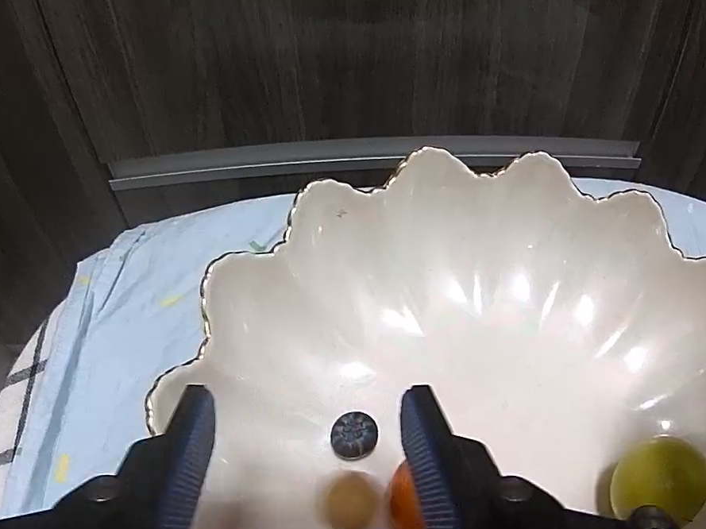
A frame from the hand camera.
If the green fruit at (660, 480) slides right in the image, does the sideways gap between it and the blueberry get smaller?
no
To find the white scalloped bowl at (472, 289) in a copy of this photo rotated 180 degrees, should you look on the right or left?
left
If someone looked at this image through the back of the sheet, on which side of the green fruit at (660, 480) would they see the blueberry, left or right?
right
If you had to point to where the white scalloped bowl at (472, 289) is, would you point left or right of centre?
right
